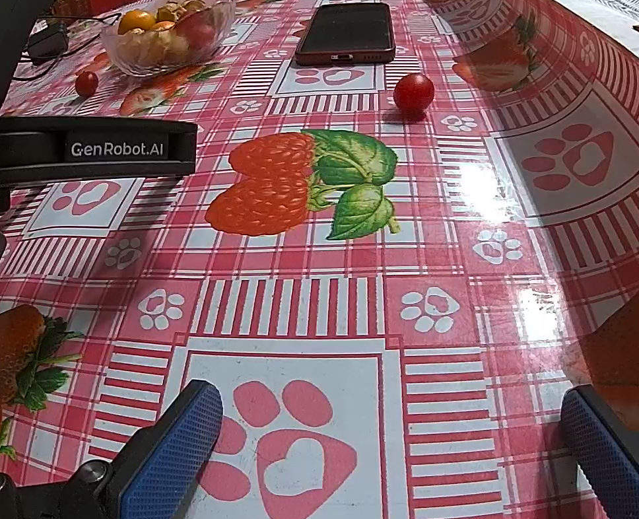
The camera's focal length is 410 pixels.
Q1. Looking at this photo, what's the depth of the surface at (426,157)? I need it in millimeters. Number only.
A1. 187

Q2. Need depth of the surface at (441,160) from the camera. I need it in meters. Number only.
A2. 0.184

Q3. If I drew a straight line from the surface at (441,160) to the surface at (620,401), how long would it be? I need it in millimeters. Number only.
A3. 133

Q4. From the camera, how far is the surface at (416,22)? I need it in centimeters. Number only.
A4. 34.0

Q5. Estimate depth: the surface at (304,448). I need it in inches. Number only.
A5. 4.2

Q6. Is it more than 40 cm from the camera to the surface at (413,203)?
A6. no

